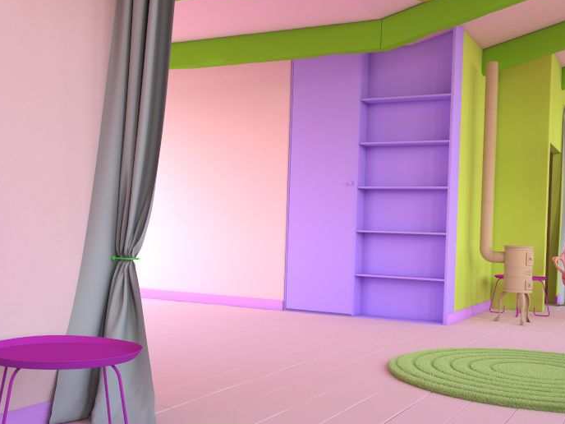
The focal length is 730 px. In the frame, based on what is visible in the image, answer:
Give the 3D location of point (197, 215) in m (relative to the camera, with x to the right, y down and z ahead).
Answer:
(-1.03, 0.05, 8.79)

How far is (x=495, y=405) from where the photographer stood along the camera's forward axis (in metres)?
3.97

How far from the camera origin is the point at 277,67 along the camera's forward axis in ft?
27.4

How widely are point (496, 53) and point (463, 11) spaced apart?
2.03 metres

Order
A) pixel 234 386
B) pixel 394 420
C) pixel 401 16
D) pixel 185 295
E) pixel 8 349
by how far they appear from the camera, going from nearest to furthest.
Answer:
1. pixel 8 349
2. pixel 394 420
3. pixel 234 386
4. pixel 401 16
5. pixel 185 295

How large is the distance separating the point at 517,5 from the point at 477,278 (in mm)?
3094

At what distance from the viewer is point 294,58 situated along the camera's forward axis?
750 centimetres

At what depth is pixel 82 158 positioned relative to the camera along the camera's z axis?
3424 mm

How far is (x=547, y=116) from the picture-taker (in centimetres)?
910

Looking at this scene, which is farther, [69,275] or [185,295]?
[185,295]

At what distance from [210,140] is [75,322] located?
219 inches

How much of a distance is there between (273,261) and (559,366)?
3887mm

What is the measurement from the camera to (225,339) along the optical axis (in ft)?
19.5

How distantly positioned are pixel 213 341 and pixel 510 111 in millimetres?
5399

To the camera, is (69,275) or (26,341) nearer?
(26,341)

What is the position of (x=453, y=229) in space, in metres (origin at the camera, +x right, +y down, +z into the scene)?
(1.77, 0.18, 7.56)

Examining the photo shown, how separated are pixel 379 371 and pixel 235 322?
248cm

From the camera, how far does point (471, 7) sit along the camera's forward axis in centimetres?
657

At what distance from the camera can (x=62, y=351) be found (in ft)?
9.06

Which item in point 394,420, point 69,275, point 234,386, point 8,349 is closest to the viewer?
point 8,349

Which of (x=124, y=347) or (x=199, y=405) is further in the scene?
(x=199, y=405)

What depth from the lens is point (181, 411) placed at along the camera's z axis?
359 cm

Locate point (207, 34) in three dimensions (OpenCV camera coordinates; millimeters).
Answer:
(-786, -1856, 7657)
